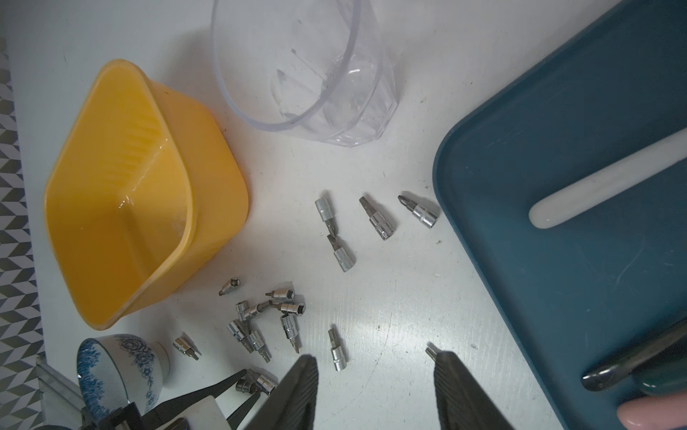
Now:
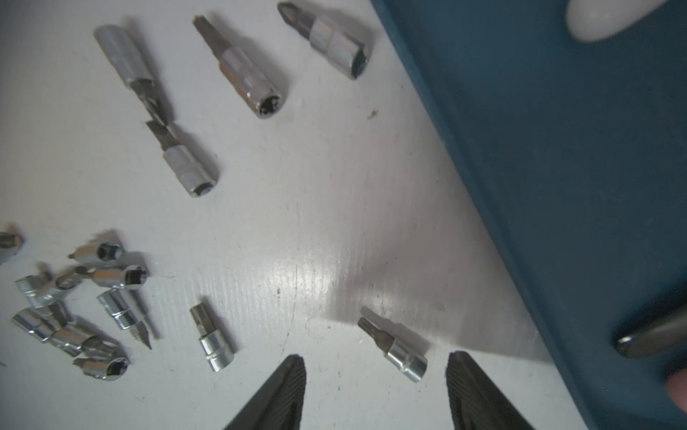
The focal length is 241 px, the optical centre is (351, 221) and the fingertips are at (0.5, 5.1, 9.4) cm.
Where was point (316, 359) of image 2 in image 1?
[397, 372]
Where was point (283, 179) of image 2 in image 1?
[389, 267]
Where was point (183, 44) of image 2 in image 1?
[350, 204]
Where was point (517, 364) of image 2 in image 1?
[524, 390]
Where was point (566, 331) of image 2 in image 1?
[550, 369]
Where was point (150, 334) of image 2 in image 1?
[298, 344]
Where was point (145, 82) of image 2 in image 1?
[330, 219]
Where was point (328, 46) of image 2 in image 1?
[421, 216]
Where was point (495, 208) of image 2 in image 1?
[501, 295]
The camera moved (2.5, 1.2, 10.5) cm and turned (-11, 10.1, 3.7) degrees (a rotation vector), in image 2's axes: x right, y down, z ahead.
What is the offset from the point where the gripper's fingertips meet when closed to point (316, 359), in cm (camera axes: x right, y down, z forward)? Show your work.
In image 1: (397, 372)
Lens distortion: small, but non-square pixels can throw off triangulation
Estimated depth ≈ 11.9 cm
Right of the camera ≈ -1.8 cm
Down from the camera ≈ 6.4 cm
From the fingertips = (right, down, depth) − fingertips = (-1.8, 6.4, 11.9) − (0.5, 5.1, 9.4) = (-2.3, 1.3, 2.5) cm
Would the fingertips close on that exact spot? no
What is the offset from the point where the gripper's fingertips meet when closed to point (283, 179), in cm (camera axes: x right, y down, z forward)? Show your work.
In image 1: (389, 267)
Lens distortion: small
Without the rotation = (389, 267) rotated by (11, -10.1, -3.7) degrees = (347, 219)
Parallax in x = 347 − 283 = 64 px
Pixels from centre = 347 − 351 = -4 px
Depth = (focal length × move right − pixels from centre × move ahead) ÷ parallax = (241 × 2.5 − (-4) × 10.5) ÷ 64 = (602.5 − (-42)) ÷ 64 = 644.5 ÷ 64 = 10.1 cm
Right of the camera ≈ -2.9 cm
Down from the camera ≈ -1.6 cm
From the fingertips = (right, down, depth) − fingertips = (-2.9, -1.6, 10.1) − (0.5, 5.1, 9.4) = (-3.4, -6.7, 0.7) cm
Would the fingertips close on that exact spot? no
